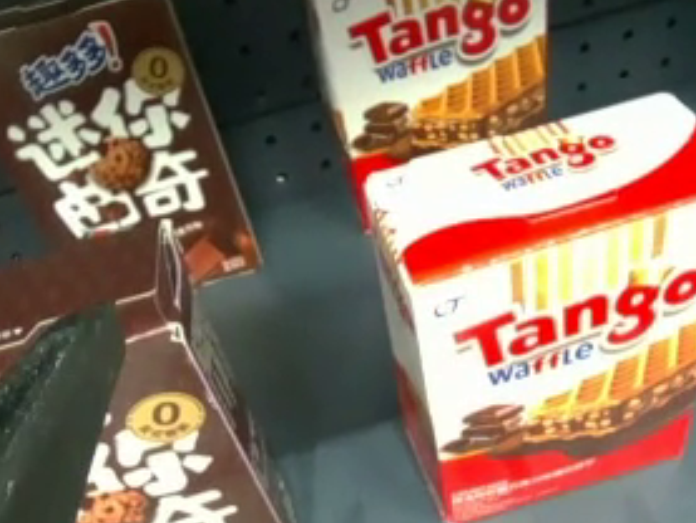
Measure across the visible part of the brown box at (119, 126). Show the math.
Actual size ≈ 8.8 cm
Edge pixels: (9, 167), (202, 97)
Size in the image = √((202 - 9)² + (167 - 97)²) = 205 px
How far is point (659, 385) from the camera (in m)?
0.28
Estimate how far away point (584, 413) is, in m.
0.28
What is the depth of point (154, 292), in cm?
19.7
